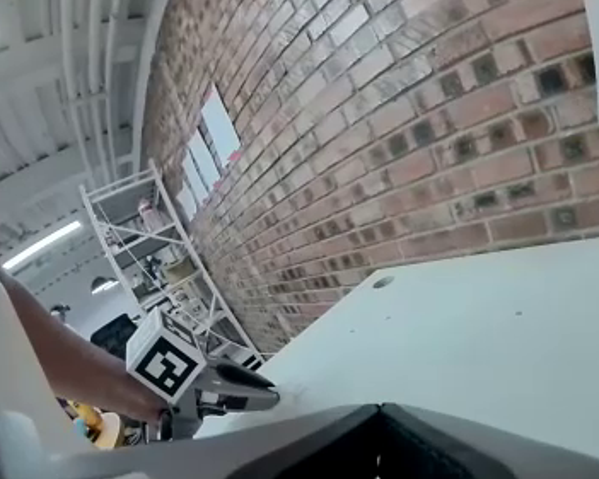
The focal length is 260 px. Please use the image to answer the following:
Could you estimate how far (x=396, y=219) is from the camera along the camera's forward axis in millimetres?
615

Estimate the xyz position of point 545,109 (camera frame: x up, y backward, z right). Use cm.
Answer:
(23.9, -28.5, 37.7)

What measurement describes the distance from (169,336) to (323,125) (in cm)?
61.6

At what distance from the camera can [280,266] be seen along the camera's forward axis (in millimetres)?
1199

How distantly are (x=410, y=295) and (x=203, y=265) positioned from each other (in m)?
2.057

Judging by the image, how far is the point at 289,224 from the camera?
99.8cm

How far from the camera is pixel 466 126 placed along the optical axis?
1.334ft

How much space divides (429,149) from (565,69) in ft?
0.970

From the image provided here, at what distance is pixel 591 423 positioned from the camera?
78mm

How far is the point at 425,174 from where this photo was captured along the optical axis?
510 mm

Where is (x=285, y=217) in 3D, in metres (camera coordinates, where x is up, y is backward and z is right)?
(0.083, -0.997, -0.052)

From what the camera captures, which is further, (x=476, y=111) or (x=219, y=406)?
(x=476, y=111)

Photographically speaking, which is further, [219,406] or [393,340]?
[393,340]

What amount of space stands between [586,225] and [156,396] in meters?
0.691

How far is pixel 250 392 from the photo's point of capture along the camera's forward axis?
0.309 metres

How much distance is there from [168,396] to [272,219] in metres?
0.860

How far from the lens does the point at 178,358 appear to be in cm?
26.6

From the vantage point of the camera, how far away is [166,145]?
183.5 cm

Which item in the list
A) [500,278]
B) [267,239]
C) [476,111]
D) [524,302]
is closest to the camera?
[524,302]

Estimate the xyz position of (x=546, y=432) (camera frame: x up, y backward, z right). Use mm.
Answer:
(-144, -100, 176)

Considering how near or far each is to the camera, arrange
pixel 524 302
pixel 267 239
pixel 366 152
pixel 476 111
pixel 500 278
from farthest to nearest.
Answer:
pixel 267 239, pixel 366 152, pixel 476 111, pixel 500 278, pixel 524 302

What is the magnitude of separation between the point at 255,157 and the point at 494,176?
0.822 meters

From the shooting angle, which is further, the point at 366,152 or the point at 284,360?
the point at 366,152
